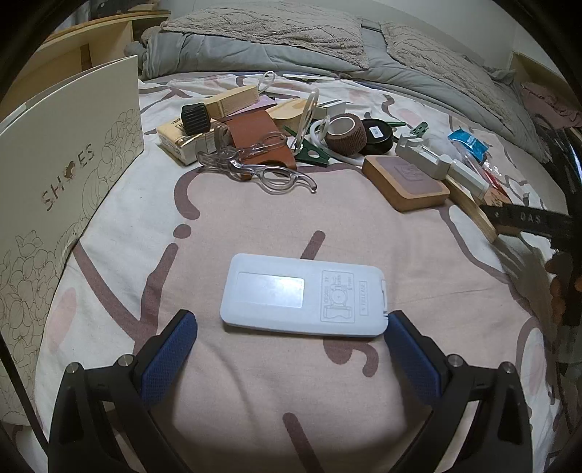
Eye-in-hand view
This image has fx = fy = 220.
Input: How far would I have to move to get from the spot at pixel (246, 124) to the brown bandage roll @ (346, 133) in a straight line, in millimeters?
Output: 96 mm
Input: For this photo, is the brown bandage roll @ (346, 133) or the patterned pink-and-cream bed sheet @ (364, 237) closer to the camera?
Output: the patterned pink-and-cream bed sheet
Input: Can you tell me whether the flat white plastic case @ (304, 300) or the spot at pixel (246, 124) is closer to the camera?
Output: the flat white plastic case @ (304, 300)
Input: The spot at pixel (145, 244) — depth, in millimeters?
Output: 122 mm
